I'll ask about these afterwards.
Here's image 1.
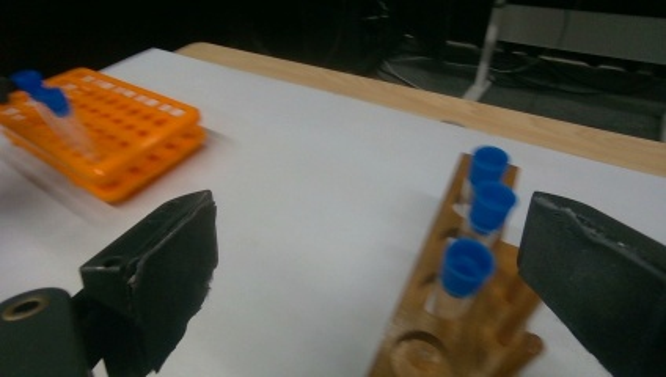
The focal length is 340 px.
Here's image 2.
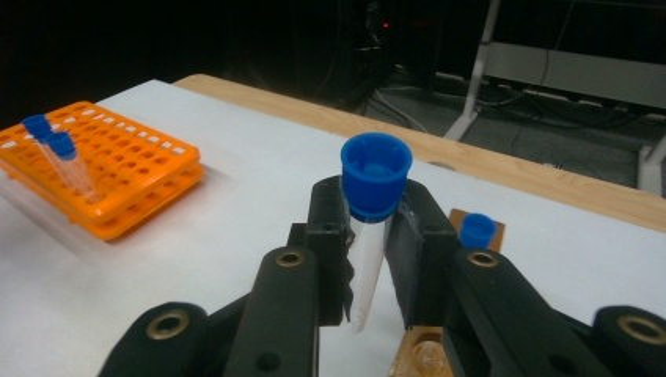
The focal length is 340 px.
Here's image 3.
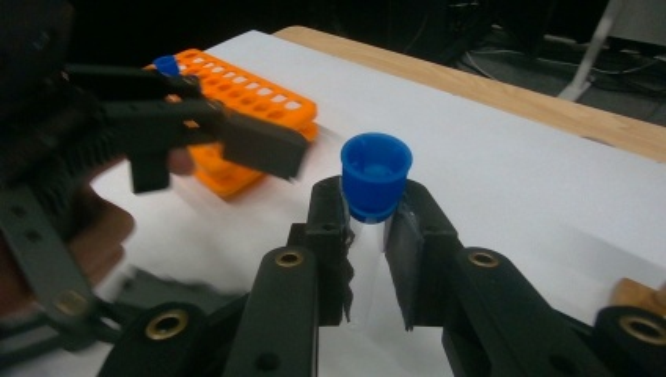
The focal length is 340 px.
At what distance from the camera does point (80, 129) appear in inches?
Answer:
4.8
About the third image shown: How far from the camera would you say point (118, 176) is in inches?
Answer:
13.8
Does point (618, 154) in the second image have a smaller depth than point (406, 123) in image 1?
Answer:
No
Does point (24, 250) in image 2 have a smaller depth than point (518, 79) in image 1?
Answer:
Yes
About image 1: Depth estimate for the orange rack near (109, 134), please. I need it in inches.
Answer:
13.2
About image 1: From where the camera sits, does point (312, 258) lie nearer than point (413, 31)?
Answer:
Yes
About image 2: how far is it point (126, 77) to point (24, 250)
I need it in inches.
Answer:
42.5
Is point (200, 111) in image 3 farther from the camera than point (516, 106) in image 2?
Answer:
No
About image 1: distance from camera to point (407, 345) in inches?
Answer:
5.4
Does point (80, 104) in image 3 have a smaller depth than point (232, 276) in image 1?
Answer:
Yes
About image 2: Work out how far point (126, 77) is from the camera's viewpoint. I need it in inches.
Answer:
47.3
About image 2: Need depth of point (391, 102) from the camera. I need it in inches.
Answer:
74.4
